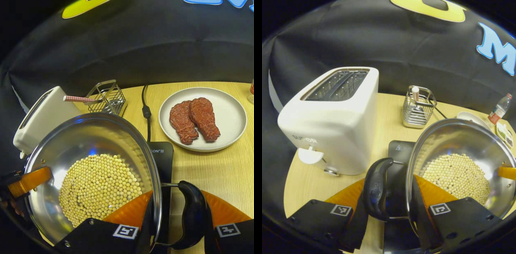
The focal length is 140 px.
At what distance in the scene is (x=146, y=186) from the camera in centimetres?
14.6

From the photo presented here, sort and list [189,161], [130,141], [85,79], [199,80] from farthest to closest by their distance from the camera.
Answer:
[85,79] → [199,80] → [189,161] → [130,141]

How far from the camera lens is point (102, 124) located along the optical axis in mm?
199

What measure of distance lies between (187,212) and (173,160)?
169 millimetres

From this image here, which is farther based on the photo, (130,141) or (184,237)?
(130,141)

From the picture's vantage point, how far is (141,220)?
71 mm

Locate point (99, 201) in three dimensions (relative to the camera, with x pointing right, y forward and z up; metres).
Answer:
(-0.053, 0.171, -0.123)

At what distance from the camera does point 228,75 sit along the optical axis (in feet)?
1.026

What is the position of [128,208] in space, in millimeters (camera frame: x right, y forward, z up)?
(-5, 91, -74)

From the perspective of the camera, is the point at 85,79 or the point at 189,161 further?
the point at 85,79

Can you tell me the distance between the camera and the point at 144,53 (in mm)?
354

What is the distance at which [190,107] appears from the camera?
0.262 m

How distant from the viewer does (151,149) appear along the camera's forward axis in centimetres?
20.2

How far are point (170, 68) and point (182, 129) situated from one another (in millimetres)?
257

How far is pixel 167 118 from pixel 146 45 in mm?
268

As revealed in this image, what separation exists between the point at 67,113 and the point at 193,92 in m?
0.356

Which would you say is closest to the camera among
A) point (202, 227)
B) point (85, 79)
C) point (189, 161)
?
point (202, 227)

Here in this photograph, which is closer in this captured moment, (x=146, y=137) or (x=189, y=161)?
(x=189, y=161)

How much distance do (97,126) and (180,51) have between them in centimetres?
33.6

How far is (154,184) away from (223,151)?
19.3 cm

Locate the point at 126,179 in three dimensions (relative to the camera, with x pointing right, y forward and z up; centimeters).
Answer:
(-0.5, 18.1, -8.5)

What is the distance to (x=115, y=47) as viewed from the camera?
35.0 cm

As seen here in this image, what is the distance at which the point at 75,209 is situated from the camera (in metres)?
0.170
